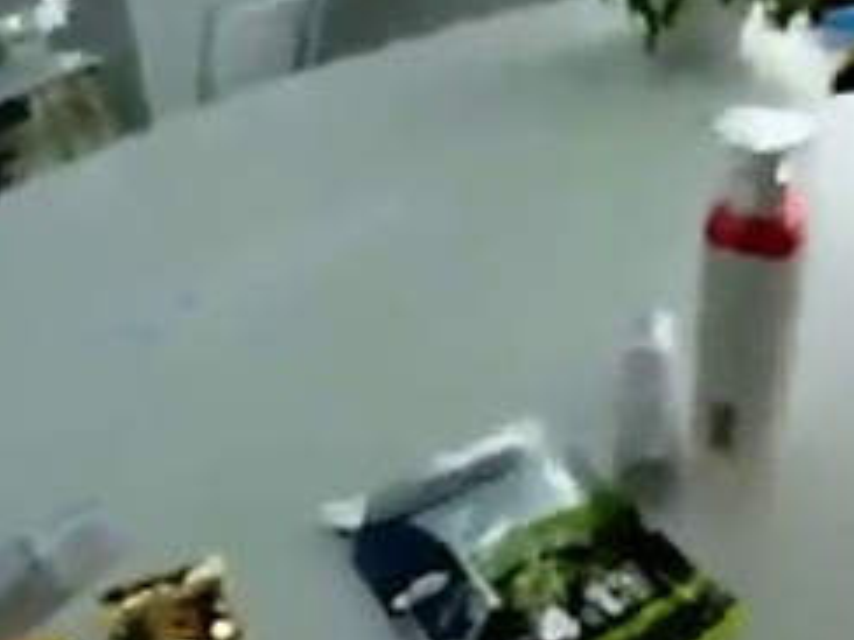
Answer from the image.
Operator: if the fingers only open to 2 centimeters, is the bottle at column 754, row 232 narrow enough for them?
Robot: Nope
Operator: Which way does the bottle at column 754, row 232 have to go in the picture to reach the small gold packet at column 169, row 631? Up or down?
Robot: Down
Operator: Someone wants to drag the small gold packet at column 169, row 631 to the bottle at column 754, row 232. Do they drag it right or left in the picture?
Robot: Right
